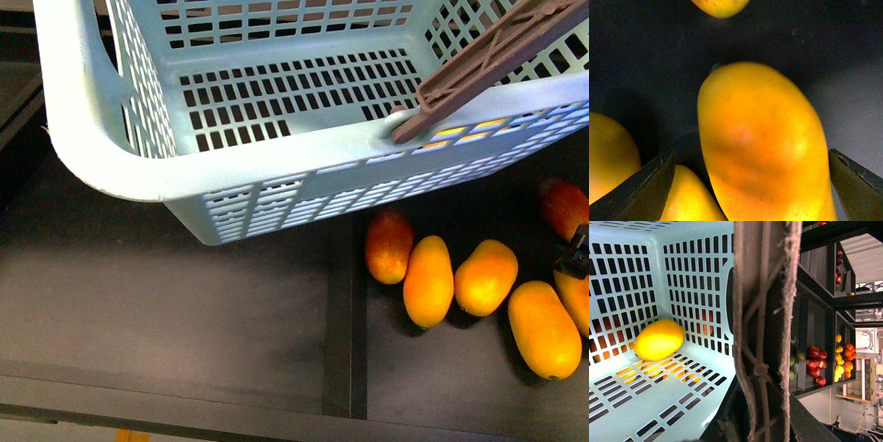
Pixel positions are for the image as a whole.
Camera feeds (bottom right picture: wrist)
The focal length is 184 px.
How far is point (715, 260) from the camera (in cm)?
24.9
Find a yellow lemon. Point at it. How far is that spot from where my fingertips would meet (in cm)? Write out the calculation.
Where the fingertips would meet: at (754, 367), depth ≈ 10.2 cm
Yellow lemon: at (658, 340), depth ≈ 29.1 cm
Ahead = object depth - fingertip depth = 29.1 - 10.2 = 18.9 cm
Right of the fingertips ≈ -13.3 cm
Down from the fingertips ≈ -0.8 cm
Straight-line distance = √(ahead² + right² + down²) = √(18.9² + (-13.3)² + (-0.8)²) = 23.1 cm
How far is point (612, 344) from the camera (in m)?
0.278
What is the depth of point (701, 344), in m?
0.329
